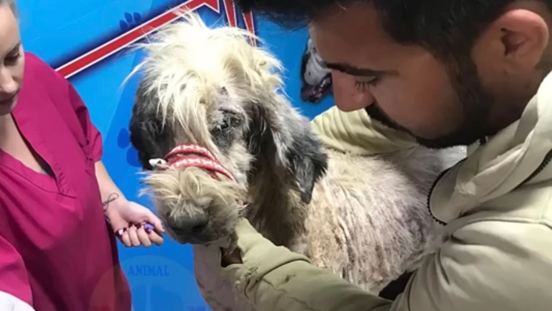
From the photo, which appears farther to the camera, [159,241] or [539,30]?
[159,241]

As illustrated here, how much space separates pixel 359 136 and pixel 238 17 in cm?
34

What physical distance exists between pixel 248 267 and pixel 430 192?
0.96 ft

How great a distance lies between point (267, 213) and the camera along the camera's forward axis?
1.17m

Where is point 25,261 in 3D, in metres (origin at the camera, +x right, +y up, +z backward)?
(-0.38, -0.16, -0.97)

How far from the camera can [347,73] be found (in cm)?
66

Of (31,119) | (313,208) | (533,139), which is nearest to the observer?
(533,139)

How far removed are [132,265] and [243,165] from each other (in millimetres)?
491

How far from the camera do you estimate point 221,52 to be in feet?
3.54

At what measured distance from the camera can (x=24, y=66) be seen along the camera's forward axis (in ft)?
3.32

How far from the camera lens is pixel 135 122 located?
1.11 m

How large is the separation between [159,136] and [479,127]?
22.4 inches

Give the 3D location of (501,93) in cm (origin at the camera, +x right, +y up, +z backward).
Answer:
(23, 6, -64)

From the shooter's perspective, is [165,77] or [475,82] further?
[165,77]

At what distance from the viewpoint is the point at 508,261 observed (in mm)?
583

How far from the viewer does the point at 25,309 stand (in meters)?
0.88

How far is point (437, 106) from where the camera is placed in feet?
2.14

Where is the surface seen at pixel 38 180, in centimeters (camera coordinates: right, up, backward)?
(-36, -4, -97)

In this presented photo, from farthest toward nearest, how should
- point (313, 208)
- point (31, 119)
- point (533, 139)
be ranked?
point (313, 208) → point (31, 119) → point (533, 139)

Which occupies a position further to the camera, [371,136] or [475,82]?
[371,136]

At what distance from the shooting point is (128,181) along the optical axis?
1545 millimetres

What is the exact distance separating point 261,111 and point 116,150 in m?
0.63

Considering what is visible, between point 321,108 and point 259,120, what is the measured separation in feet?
2.17
